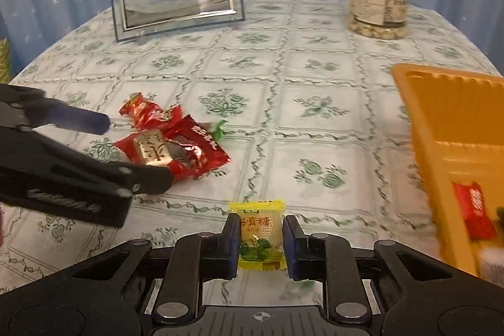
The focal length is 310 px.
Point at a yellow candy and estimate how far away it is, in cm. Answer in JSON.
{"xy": [260, 232], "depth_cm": 13.4}
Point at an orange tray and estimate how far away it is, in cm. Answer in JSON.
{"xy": [478, 128], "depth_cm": 23.5}
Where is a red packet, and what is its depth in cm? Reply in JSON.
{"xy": [473, 209], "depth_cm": 16.0}
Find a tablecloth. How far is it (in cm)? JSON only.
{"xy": [303, 95], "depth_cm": 31.2}
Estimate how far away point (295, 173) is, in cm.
23.6
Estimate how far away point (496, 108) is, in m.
0.223
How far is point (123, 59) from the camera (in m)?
0.405
